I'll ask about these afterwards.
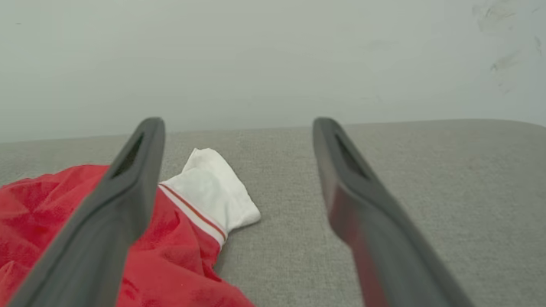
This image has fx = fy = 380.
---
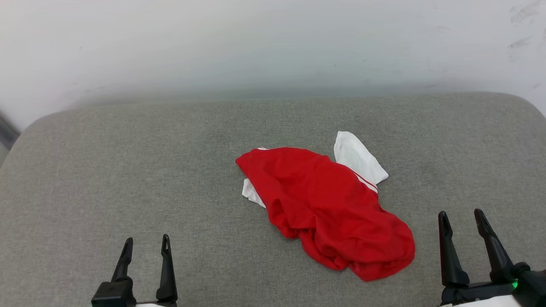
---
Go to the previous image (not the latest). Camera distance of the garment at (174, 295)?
About 0.215m
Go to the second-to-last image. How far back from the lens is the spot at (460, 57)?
About 0.651m
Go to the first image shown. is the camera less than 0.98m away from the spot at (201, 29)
Yes
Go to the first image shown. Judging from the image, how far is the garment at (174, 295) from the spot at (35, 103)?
About 0.677m
